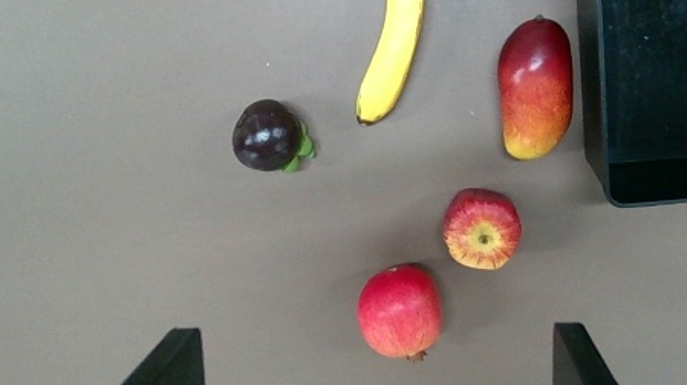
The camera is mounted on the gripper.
Operator: Tell me whether the jaws would still fall short of the pomegranate at x=400, y=306 once pushed 20 centimetres along their axis. Return a boolean.
Robot: True
Operator: How far is the red apple at x=481, y=223 from where the fingertips are in centimeters? Reply in plain English.
Robot: My estimate: 33.8 centimetres.
